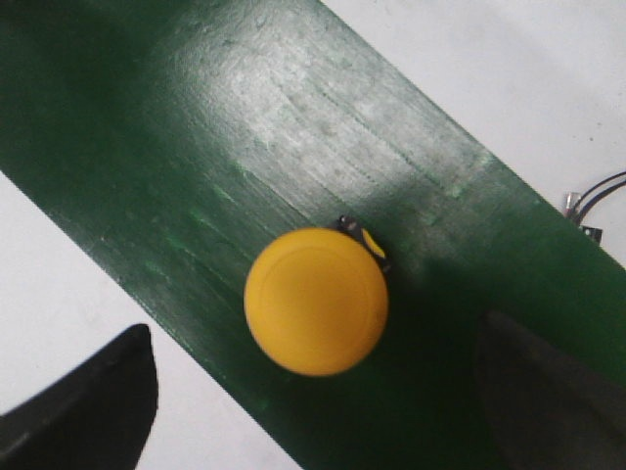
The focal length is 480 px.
| depth at pixel x=201, y=98 | 19.3 centimeters. |
| depth at pixel x=172, y=274 | 19.6 centimeters. |
| depth at pixel x=57, y=301 | 28.1 centimeters. |
| depth at pixel x=604, y=273 | 17.9 centimeters. |
